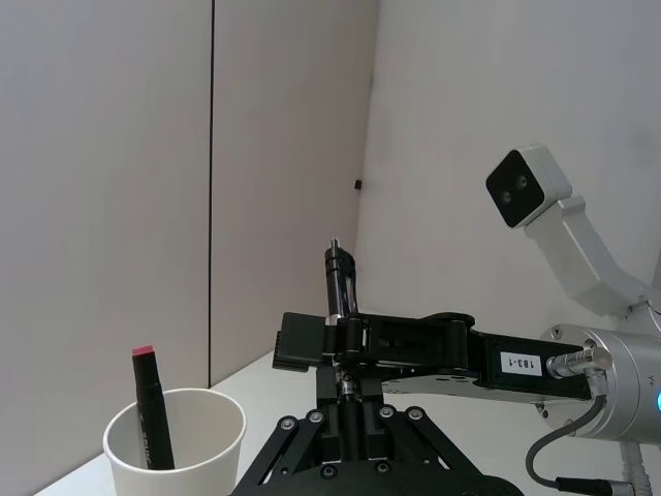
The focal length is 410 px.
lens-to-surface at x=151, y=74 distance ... 378 mm
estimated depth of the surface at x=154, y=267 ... 413 mm
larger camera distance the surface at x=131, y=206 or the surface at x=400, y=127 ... the surface at x=400, y=127
